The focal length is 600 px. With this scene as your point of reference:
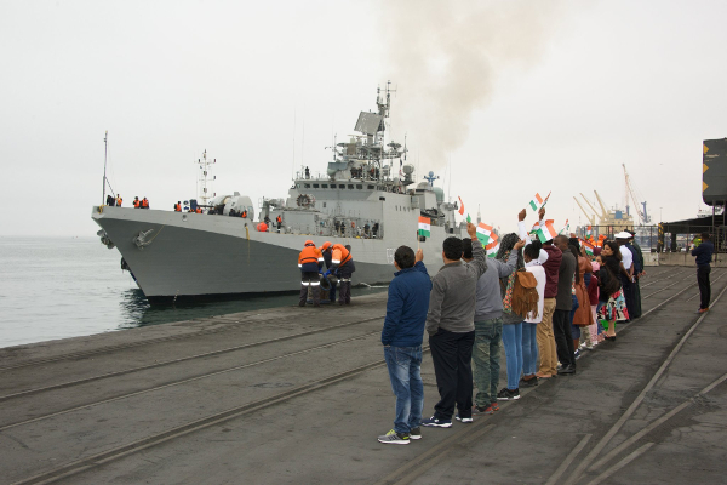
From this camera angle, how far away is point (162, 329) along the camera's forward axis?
11.2 metres

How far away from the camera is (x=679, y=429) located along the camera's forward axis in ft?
16.6

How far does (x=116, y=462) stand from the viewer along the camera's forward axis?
435cm

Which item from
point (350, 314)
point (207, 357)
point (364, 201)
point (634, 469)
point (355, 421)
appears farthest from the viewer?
point (364, 201)

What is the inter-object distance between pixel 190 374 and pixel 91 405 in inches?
62.6

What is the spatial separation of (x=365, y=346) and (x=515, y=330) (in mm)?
3787

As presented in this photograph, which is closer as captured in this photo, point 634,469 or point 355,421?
point 634,469

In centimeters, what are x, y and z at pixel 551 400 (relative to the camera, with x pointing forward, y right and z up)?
(609, 192, -161)

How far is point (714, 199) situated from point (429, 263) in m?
17.5

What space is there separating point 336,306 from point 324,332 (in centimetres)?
432

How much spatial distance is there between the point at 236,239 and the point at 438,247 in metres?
16.5

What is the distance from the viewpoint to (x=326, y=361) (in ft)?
27.0

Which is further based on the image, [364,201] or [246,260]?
[364,201]

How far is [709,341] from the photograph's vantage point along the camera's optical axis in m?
9.77

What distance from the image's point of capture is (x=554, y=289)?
683cm

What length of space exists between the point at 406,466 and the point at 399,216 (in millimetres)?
28551

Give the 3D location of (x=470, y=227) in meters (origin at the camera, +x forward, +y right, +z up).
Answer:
(5.46, 0.98, 0.14)

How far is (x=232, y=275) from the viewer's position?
2369 cm

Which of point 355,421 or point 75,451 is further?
point 355,421

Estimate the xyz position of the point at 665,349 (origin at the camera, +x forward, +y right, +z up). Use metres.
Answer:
(9.02, 4.55, -1.61)

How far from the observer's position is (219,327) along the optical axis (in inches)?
450

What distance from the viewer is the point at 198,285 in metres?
23.3

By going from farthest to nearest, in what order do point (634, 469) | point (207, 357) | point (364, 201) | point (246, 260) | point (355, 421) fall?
point (364, 201) → point (246, 260) → point (207, 357) → point (355, 421) → point (634, 469)
